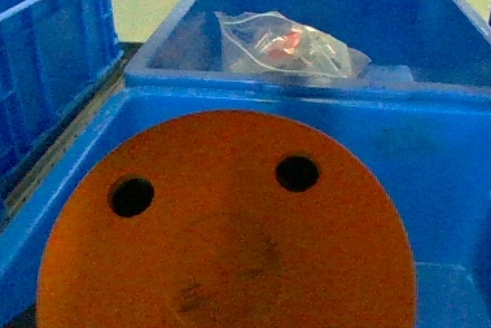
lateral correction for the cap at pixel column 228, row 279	left
